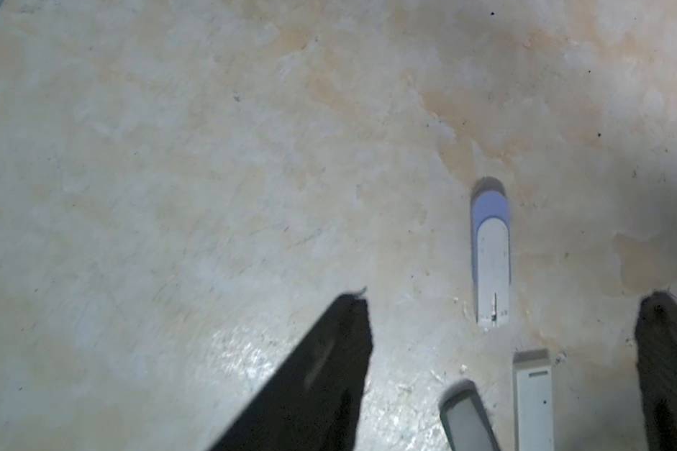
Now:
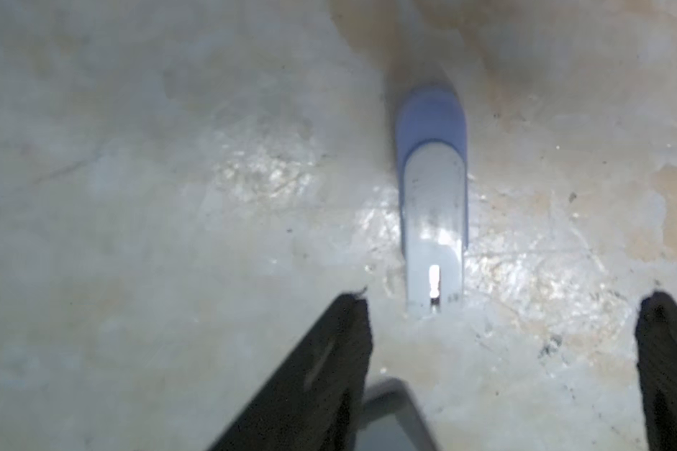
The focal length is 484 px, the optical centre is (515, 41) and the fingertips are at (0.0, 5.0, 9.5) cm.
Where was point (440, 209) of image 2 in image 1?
[496, 257]
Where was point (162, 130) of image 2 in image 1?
[353, 217]
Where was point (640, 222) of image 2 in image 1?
[606, 271]
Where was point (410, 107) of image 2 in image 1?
[479, 199]
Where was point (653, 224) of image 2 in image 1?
[614, 272]
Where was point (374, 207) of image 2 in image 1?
[458, 262]
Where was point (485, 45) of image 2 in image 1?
[515, 166]
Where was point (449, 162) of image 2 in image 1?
[500, 230]
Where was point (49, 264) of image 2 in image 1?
[287, 296]
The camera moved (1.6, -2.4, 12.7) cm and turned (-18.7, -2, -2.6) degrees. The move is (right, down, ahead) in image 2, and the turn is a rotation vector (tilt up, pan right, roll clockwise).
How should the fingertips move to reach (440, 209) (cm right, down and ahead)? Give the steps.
Match in image 1: (496, 257)
Lens distortion: small, but non-square pixels can throw off triangulation
Depth by eye ≈ 12.6 cm
Right of the camera ≈ -1.9 cm
Down from the camera ≈ 4.1 cm
Offset = (right, down, depth) − fingertips = (-1.9, 4.1, 12.6) − (0.0, 5.0, 9.5) = (-1.9, -0.9, 3.1) cm
If I closed now, would that point be between the fingertips? no
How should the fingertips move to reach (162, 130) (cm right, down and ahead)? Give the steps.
Match in image 1: (353, 217)
Lens distortion: small
With the camera's turn undone = (353, 217) rotated by (18.7, 2, 2.6) degrees = (377, 44)
Disparity in x = 377 − 162 = 215 px
Pixels from centre = 377 − 515 = -138 px
Depth = (focal length × move right − pixels from centre × move ahead) ÷ disparity = (484 × 1.6 − (-138) × 12.7) ÷ 215 = (774.4 − (-1752.6)) ÷ 215 = 2527 ÷ 215 = 11.8 cm
Right of the camera ≈ -8.6 cm
Down from the camera ≈ 2.0 cm
Offset = (right, down, depth) − fingertips = (-8.6, 2.0, 11.8) − (0.0, 5.0, 9.5) = (-8.6, -3.0, 2.3) cm
If I closed now, would that point be between the fingertips? no
